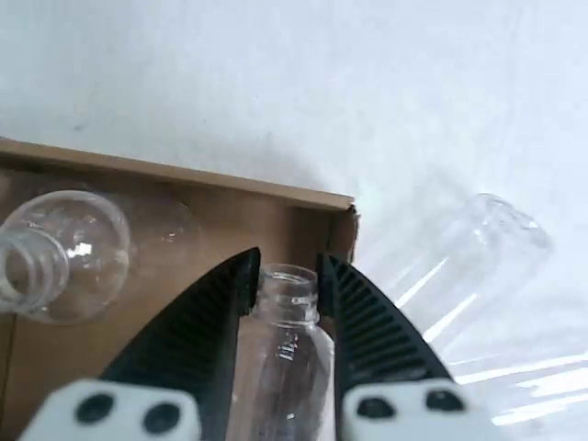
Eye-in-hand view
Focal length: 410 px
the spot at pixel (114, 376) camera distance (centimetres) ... 8.3
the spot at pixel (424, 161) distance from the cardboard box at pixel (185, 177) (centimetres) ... 11.8
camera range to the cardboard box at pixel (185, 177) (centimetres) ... 14.3
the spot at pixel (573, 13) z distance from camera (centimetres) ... 20.4
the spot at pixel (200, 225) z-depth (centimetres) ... 20.1
